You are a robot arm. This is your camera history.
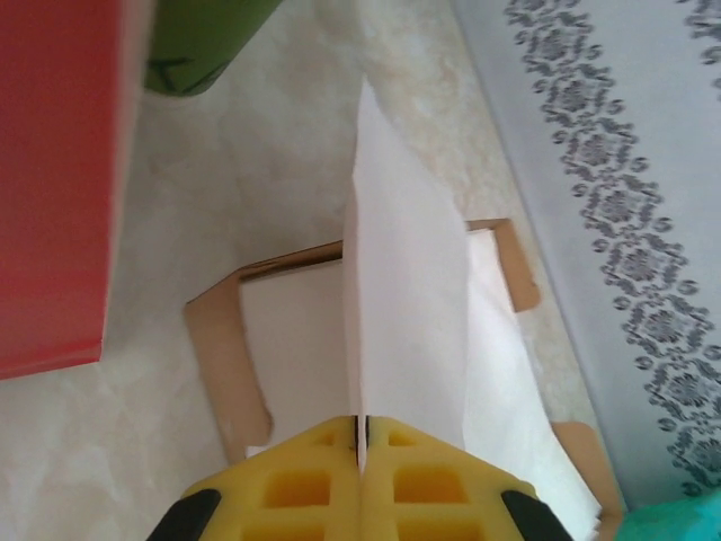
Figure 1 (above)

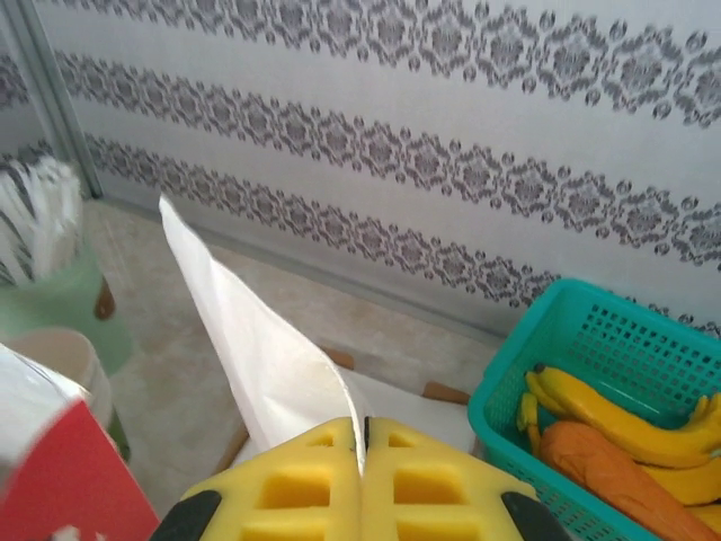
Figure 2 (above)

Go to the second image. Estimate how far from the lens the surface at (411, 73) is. 473 mm
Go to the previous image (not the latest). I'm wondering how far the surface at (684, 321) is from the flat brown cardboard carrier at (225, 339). 411 mm
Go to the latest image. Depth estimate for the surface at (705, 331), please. 495 mm
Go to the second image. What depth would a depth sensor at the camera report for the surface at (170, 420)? 475 mm
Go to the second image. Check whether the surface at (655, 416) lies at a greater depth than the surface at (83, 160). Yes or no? No
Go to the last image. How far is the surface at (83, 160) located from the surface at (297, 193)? 448 mm
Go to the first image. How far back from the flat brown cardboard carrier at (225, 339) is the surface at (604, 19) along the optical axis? 244 mm
